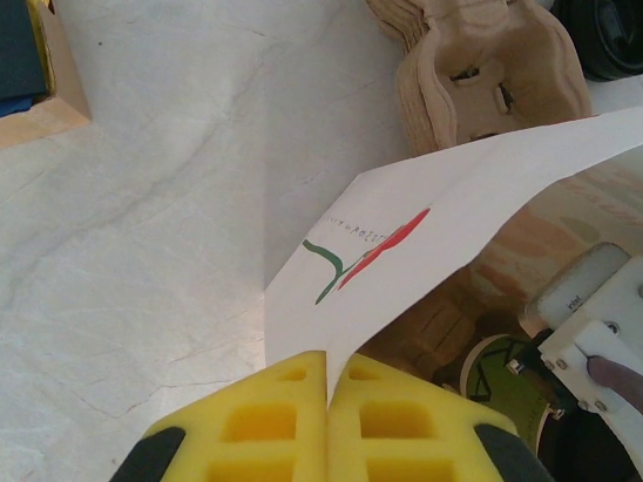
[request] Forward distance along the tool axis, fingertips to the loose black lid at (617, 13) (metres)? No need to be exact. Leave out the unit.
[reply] 0.32
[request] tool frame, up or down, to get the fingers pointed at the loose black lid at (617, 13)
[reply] up
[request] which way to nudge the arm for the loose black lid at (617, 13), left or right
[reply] right
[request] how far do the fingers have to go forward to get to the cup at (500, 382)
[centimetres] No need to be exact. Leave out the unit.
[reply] 11
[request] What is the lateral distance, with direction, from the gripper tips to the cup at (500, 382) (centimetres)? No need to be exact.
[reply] right: 10
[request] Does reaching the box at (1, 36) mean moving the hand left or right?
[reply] left
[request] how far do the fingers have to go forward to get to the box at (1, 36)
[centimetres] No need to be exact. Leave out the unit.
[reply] 21
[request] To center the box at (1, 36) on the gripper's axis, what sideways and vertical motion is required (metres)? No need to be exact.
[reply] left: 0.19, up: 0.04
